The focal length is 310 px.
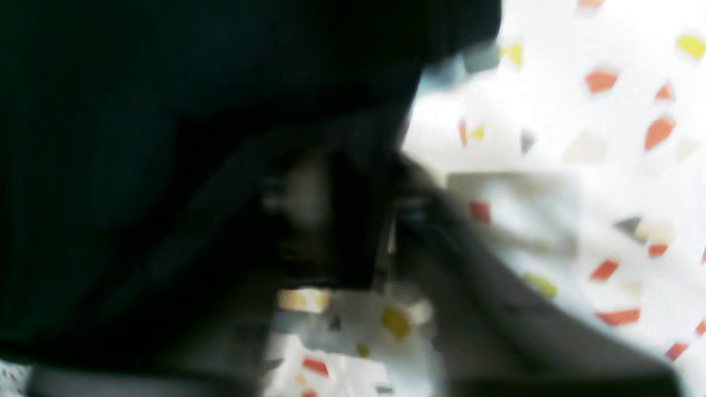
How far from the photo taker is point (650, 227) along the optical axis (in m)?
0.09

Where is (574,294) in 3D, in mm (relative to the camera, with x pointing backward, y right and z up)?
(-103, 76, -33)

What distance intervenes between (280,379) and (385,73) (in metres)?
0.14

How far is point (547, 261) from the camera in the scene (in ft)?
0.34

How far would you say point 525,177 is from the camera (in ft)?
0.32

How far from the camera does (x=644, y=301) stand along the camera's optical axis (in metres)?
0.10

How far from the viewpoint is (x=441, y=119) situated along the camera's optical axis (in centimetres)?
9.5

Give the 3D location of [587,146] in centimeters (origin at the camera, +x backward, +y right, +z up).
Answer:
(-9.2, 7.1, 1.6)

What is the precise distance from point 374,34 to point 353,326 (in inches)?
4.27

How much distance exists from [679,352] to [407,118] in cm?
11.9

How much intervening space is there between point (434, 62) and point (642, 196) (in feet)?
0.25

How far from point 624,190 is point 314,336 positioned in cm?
12.2

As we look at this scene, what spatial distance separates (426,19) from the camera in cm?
8.7

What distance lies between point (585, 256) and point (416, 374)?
0.256ft

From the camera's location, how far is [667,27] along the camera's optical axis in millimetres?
81

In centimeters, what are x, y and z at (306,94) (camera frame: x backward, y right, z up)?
(-9.9, -1.5, 3.4)

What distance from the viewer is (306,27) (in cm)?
9.5

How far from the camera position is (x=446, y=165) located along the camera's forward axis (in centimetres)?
9.9
